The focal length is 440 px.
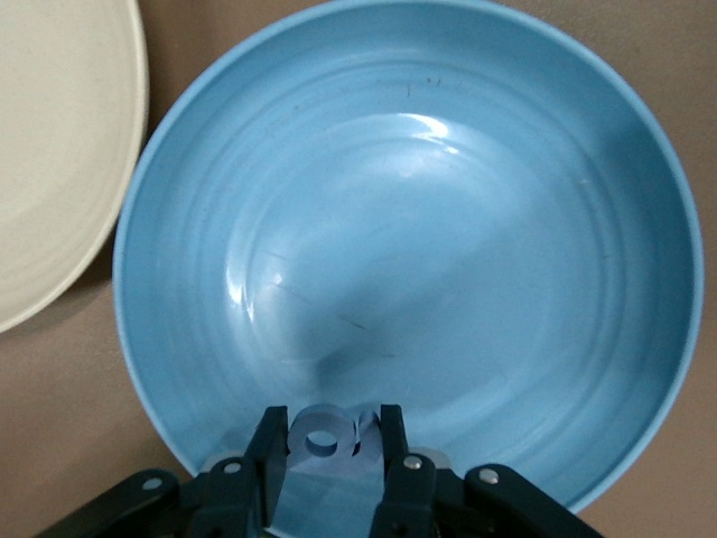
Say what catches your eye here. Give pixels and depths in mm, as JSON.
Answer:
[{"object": "small blue letter", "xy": [320, 436], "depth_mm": 149}]

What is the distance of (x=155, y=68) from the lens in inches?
6.37

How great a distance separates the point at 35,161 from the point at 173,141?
0.07 metres

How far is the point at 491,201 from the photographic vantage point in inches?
6.34

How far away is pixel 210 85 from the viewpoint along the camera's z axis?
136 mm

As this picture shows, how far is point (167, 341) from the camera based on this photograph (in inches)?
6.38

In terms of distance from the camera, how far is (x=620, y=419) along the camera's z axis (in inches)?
6.11

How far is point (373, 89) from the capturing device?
0.15 meters

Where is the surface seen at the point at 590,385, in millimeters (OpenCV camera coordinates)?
(87, 43, 163)

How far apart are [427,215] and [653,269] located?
8.0 cm

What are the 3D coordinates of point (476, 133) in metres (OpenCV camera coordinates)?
(0.042, -0.049, 0.156)

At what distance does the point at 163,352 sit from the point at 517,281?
0.446 ft

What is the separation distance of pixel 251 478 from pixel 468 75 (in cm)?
14.2

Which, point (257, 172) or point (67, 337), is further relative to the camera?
point (67, 337)

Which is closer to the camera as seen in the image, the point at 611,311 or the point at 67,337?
the point at 611,311

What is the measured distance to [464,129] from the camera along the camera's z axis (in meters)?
0.16

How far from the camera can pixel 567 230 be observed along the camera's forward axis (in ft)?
0.52
